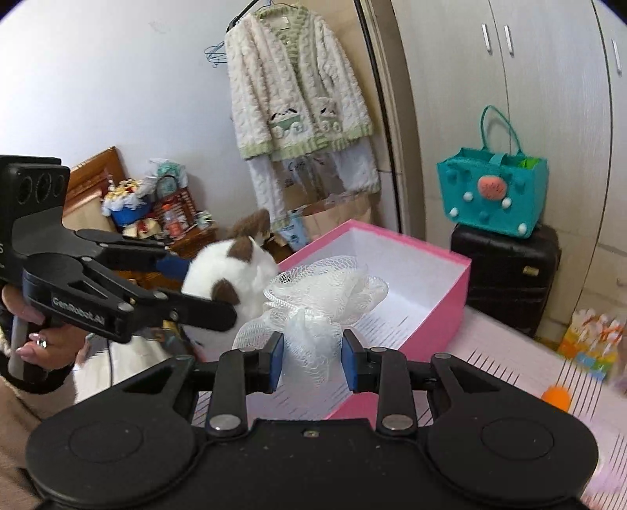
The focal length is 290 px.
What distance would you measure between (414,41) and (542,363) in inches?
39.22

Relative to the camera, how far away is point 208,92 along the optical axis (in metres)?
1.274

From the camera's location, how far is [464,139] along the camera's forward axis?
31.72 inches

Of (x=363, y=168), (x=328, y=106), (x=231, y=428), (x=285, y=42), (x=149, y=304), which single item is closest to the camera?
(x=231, y=428)

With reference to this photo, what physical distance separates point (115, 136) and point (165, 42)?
572 mm

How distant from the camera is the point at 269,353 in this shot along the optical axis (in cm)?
10.7

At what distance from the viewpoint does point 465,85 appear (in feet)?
2.254

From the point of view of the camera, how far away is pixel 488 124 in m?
0.711

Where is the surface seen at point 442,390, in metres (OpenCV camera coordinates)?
(0.036, 0.032, 0.070)

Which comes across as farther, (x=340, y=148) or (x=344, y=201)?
(x=344, y=201)

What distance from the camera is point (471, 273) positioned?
81.3 centimetres

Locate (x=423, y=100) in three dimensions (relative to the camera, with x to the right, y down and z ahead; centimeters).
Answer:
(39.3, -59.8, 83.5)

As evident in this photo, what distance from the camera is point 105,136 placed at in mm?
1106

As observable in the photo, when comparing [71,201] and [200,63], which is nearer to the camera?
[71,201]

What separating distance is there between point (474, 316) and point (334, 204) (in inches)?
40.68

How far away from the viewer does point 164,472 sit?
0.037 meters

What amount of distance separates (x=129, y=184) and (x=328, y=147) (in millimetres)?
946

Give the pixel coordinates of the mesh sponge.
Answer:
(314, 298)
